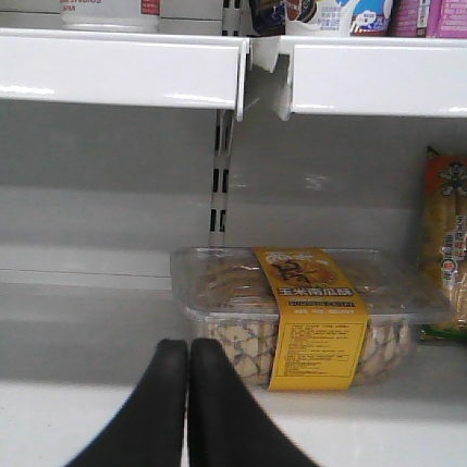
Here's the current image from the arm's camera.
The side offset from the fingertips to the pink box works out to 13.9 centimetres to the right.
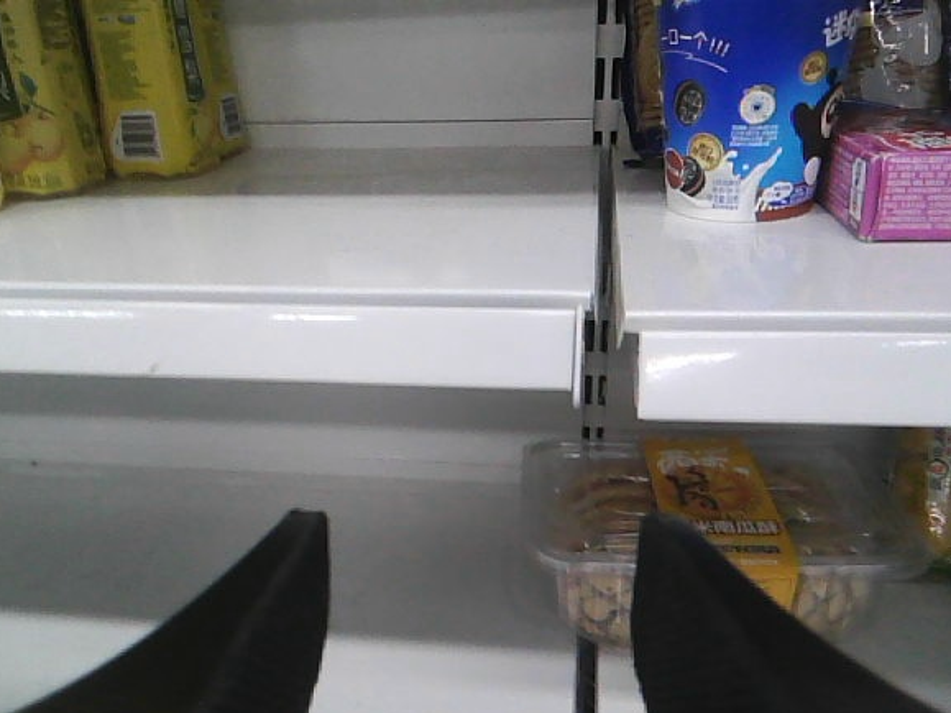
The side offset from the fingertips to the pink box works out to 16.7 centimetres to the right.
